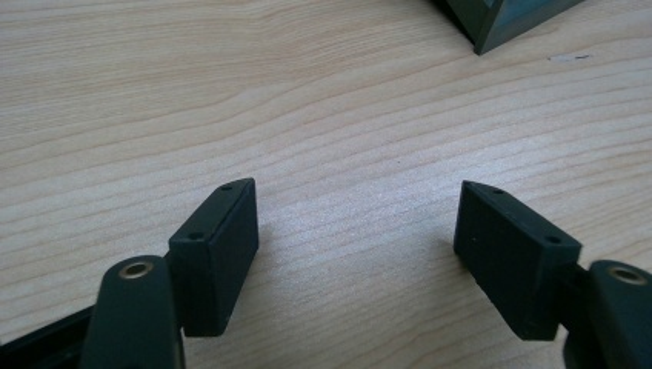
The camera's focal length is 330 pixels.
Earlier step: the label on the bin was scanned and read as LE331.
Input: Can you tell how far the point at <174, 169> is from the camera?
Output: Roughly 12.2cm.
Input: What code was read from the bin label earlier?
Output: LE331
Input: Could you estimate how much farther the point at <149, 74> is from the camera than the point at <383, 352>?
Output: Just about 5.1cm.
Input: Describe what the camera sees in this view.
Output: Two gripper fingers reach in from the lower corners, held open with nothing between them. Below them is a flat surface with a wavy grain pattern. Part of a dark, angular object shows at the top edge, toward the right.
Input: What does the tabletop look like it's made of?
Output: Wood or wood laminate
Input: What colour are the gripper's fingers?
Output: The gripper's fingers are black.
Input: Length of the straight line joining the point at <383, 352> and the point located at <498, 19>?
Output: ~13.9cm
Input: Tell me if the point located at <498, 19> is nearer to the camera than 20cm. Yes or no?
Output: Yes.
